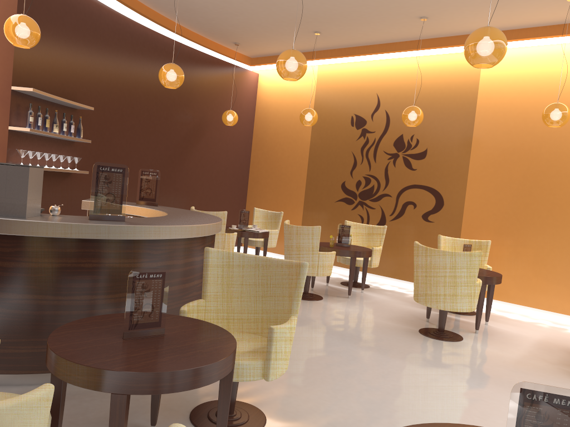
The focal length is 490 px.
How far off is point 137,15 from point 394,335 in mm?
6066

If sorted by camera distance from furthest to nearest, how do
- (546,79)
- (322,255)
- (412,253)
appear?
(412,253) > (546,79) > (322,255)

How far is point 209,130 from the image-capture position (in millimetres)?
9515

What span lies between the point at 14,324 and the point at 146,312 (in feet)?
4.38

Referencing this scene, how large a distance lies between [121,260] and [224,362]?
5.04 feet

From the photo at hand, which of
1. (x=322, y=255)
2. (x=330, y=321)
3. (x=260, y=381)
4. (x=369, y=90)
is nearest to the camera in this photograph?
(x=260, y=381)

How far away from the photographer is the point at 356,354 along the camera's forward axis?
4.56m

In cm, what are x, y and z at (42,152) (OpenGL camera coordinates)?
(-304, 77, -617)

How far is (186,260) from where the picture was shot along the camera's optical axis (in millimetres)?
3932

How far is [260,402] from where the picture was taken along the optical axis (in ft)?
11.0

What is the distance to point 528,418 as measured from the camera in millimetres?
1334

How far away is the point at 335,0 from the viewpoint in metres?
6.56

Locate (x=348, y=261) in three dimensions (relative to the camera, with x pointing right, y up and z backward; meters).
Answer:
(1.00, -0.76, -7.77)

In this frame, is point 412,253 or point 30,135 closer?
point 30,135

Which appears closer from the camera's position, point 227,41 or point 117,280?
point 117,280

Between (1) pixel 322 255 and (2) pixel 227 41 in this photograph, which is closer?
(1) pixel 322 255

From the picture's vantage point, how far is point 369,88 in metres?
8.83

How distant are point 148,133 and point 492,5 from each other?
17.9ft

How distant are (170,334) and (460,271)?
11.7 feet

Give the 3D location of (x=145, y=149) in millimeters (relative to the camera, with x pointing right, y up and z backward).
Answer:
(-2327, 1068, -8204)

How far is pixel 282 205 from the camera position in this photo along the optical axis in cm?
999

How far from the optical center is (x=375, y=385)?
3856mm

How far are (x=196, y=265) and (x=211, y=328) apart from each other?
1.49 metres
